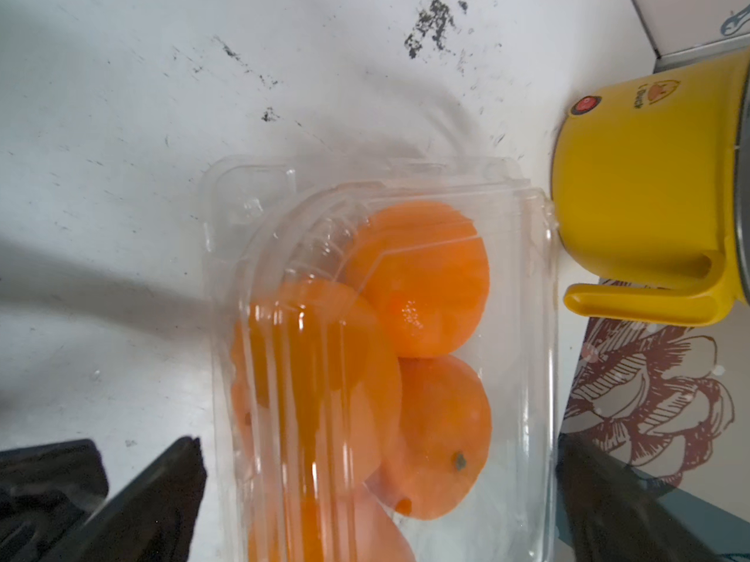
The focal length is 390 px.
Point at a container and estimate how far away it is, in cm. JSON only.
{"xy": [688, 172], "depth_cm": 24.1}
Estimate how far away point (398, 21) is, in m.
0.227
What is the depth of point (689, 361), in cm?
36.3
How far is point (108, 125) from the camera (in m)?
0.146
